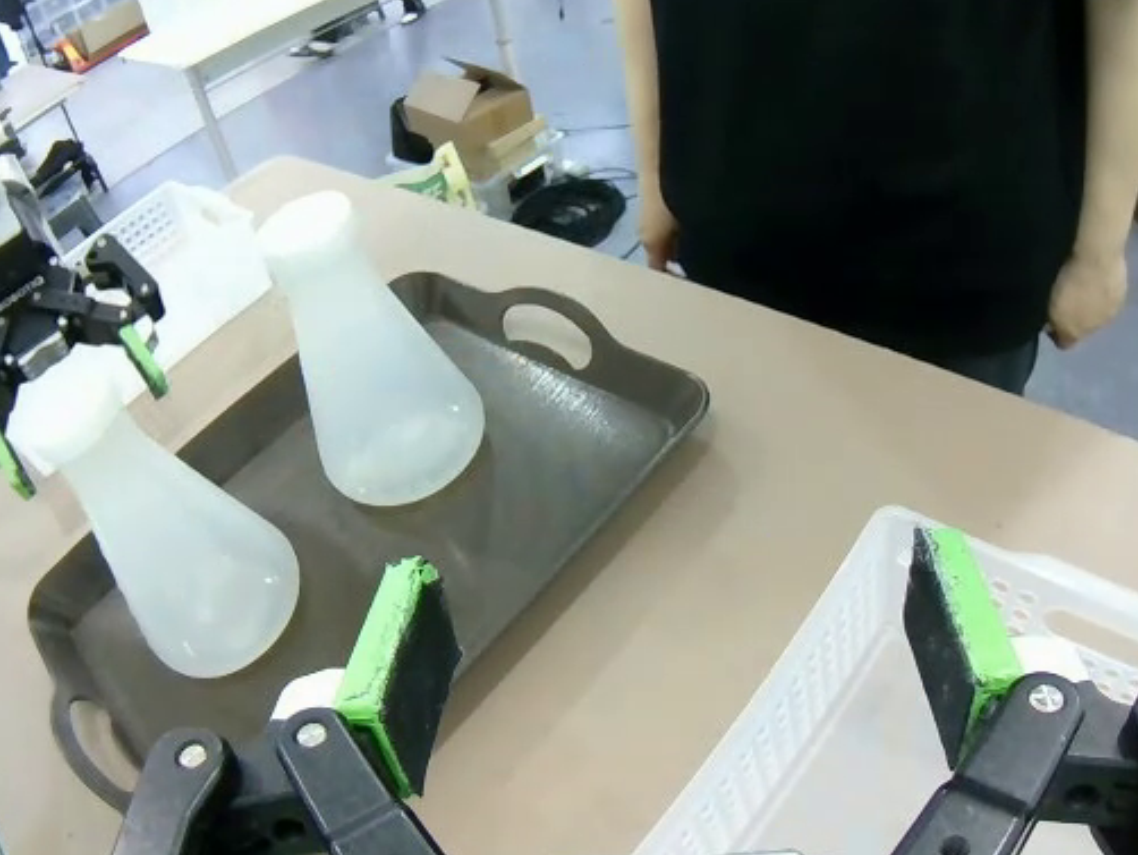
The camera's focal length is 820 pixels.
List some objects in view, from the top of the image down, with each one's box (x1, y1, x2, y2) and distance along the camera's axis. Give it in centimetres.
1. cardboard box: [404, 59, 535, 177], 214.8 cm
2. white plastic basket: [7, 184, 270, 476], 58.7 cm
3. white plastic flask: [258, 191, 485, 508], 42.8 cm
4. dark gray tray: [29, 274, 710, 807], 47.9 cm
5. white plastic flask: [29, 361, 299, 678], 36.6 cm

